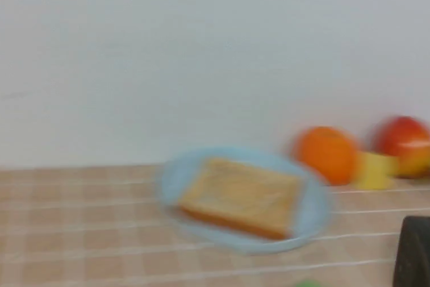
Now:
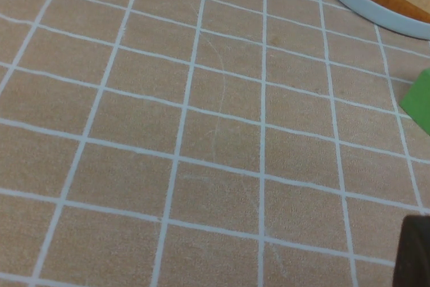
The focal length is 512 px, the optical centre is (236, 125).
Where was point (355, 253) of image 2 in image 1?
out of view
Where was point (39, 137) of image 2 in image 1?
out of view
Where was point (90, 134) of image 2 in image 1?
out of view
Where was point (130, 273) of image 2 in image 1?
out of view
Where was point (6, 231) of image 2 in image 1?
out of view
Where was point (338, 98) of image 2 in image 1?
out of view
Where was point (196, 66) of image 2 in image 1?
out of view
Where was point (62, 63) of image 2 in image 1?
out of view
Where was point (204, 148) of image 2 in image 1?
out of view
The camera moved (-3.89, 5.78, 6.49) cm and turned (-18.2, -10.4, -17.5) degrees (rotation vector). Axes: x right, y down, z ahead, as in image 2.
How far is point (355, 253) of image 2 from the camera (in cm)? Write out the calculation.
Match in image 1: out of view, so can't triangulate
Depth ~ 27.1 cm
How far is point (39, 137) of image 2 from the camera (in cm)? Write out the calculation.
Match in image 1: out of view, so can't triangulate
Depth ~ 26.5 cm
